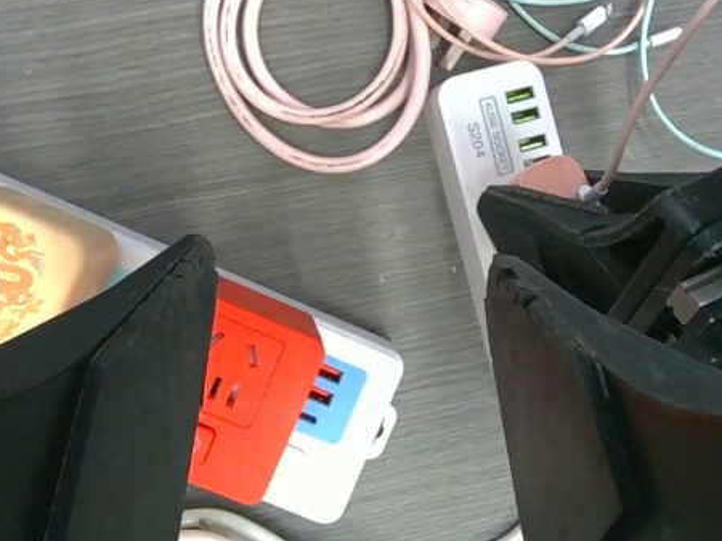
Should the hand be moved left or right to match up with the white power strip at (x=491, y=114)?
My answer: right.

Which way is the orange plug adapter at (x=263, y=363) from the fingertips, left or right, and how far?
Close to 3.1 centimetres left.

Along the direction of approach, how far does the orange plug adapter at (x=263, y=363) lie ahead of the tips?
It's 2.0 centimetres.

